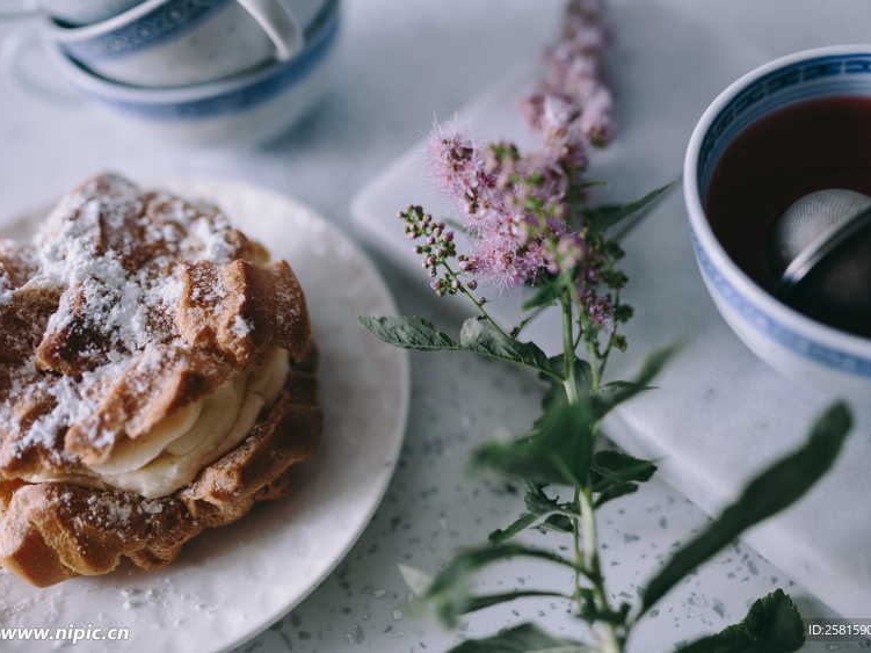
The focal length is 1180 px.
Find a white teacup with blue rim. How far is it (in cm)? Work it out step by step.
Location: (194, 104)
Edge pixels: (9, 78), (327, 91)
Size in pixels = √((327 − 9)² + (91 − 78)²) = 318 px
Physical size ≈ 11.3 cm
Distance from the camera = focal length × physical size ÷ size in pixels = 1180 × 11.3 ÷ 318 = 41.9 cm
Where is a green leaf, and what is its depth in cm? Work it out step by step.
Location: (759, 500)
Edge pixels: (639, 607), (851, 419)
Size in pixels = √((851 − 639)² + (607 − 419)²) = 283 px
Physical size ≈ 6.5 cm
Distance from the camera = focal length × physical size ÷ size in pixels = 1180 × 6.5 ÷ 283 = 27.1 cm
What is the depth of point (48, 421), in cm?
31.9
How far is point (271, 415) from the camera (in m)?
0.341
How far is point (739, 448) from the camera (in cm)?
33.3
